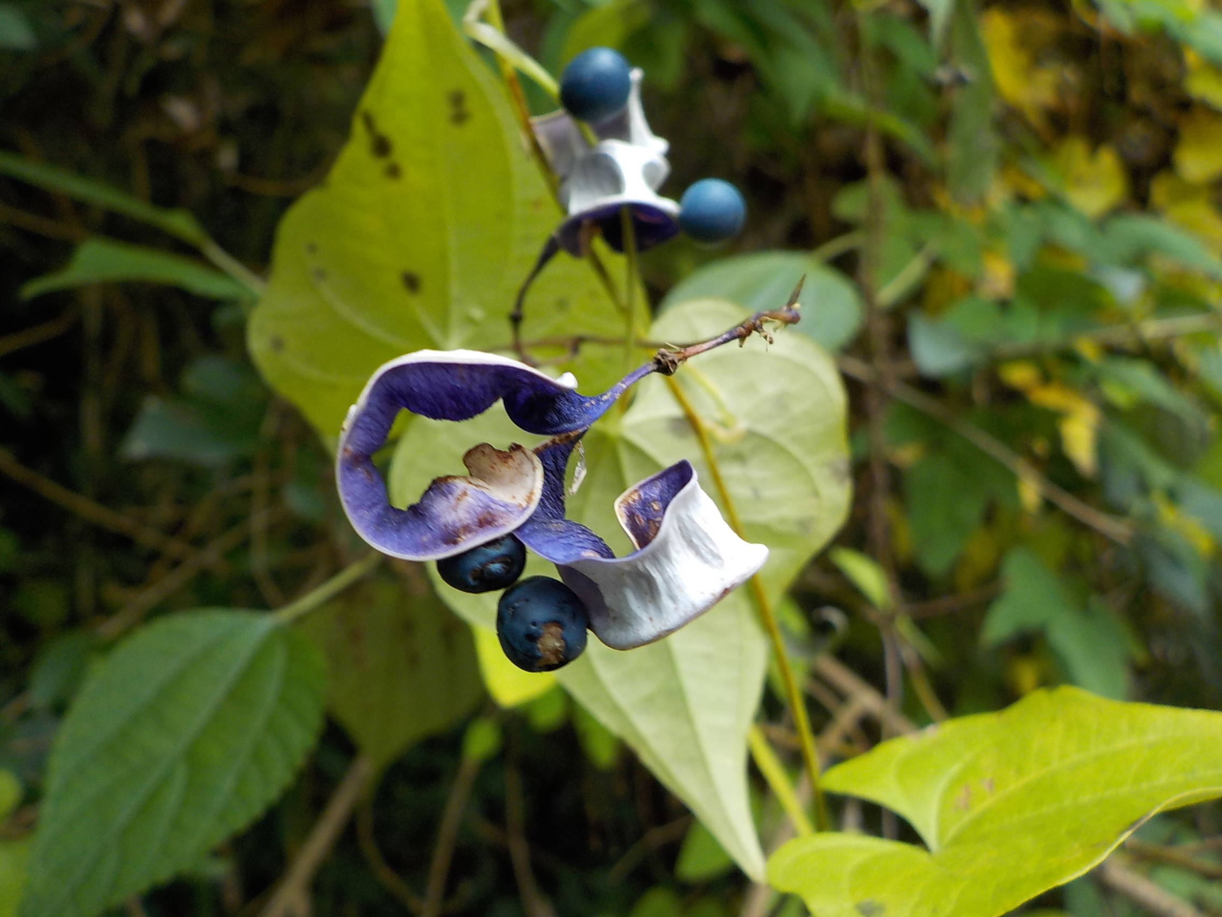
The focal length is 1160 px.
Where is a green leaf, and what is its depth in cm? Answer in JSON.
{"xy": [773, 505], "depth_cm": 15.0}
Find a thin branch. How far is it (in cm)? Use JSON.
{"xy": [761, 609], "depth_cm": 14.2}
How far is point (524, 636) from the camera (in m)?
0.100
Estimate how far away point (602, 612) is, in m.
0.101
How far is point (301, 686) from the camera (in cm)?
18.7
